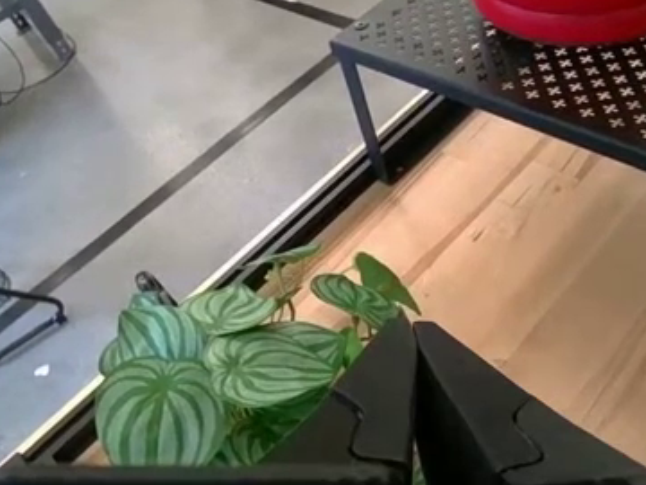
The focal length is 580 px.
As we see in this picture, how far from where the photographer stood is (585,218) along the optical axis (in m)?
0.410

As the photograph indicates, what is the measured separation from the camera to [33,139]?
8.132 ft

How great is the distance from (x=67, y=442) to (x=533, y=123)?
35.9 centimetres

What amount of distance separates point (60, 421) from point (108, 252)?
1.552 m

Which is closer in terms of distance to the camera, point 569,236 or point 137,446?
point 137,446

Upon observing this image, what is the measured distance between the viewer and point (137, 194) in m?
2.036

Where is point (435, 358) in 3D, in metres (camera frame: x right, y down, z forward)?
(0.017, 0.017, 0.086)

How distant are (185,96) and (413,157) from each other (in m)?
2.037

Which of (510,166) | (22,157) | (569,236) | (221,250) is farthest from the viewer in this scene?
(22,157)

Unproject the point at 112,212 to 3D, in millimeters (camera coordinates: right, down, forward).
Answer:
(-712, -100, 2007)

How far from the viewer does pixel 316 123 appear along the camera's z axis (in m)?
2.011

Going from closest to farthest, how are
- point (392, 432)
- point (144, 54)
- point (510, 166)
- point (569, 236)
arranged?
point (392, 432)
point (569, 236)
point (510, 166)
point (144, 54)

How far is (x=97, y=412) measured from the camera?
0.245 meters

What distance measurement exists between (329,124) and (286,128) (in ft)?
0.530

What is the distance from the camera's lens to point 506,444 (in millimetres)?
60

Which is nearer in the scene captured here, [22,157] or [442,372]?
[442,372]

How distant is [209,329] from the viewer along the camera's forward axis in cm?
27.6

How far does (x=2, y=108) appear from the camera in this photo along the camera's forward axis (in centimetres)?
272.5

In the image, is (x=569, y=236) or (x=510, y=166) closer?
(x=569, y=236)

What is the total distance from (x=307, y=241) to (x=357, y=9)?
2223mm

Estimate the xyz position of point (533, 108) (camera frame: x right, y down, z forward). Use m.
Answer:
(0.110, -0.070, 0.298)

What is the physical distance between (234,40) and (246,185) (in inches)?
38.33

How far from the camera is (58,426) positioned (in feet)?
1.326
